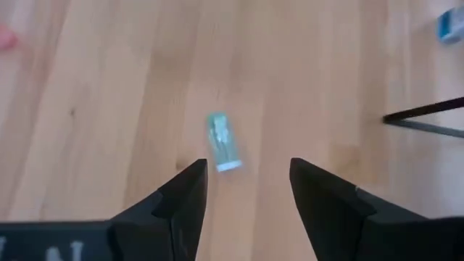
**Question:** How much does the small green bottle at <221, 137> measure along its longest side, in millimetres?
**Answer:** 69 mm

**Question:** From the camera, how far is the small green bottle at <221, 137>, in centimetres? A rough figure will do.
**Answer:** 28 cm

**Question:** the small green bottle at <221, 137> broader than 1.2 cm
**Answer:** Yes

